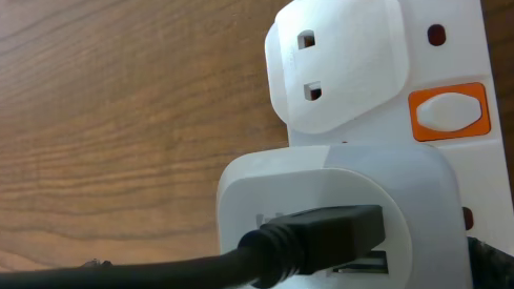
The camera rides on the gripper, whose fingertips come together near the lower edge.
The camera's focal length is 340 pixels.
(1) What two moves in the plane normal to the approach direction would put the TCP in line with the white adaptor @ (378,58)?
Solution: Approximately 3.4 cm right and 5.5 cm up.
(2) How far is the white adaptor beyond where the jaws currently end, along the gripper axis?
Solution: About 3.6 cm, forward only.
